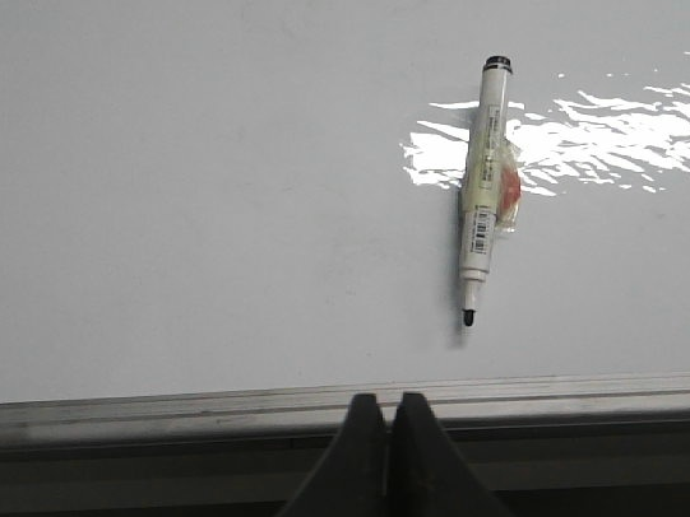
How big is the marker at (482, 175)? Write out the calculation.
Actual size ≈ 13.6 cm
Edges: (467, 325), (494, 56)
Size in the image = √((494 - 467)² + (325 - 56)²) = 270 px
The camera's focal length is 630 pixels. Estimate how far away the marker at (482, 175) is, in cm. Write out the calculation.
Depth = focal length × actual size / size in the image = 630 × 13.6 / 270 = 31.7 cm
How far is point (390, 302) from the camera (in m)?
0.31
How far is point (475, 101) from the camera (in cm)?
34.3
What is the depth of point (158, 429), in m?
0.28
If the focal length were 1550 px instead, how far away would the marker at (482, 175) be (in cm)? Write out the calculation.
Depth = focal length × actual size / size in the image = 1550 × 13.6 / 270 = 78.1 cm
